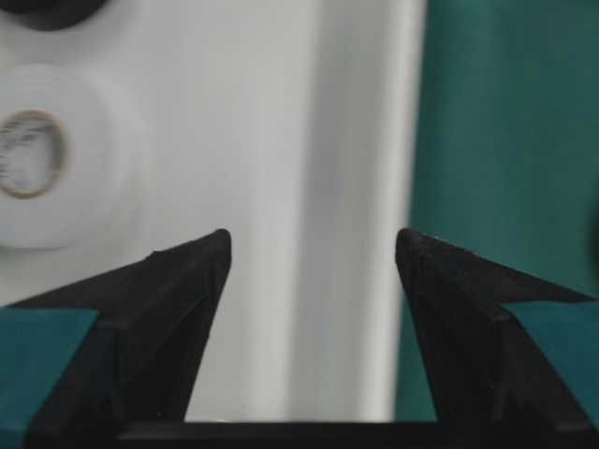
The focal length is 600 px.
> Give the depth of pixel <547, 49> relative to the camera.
238 millimetres
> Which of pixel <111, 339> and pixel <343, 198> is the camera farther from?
pixel <343, 198>
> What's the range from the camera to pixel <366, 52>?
244 millimetres
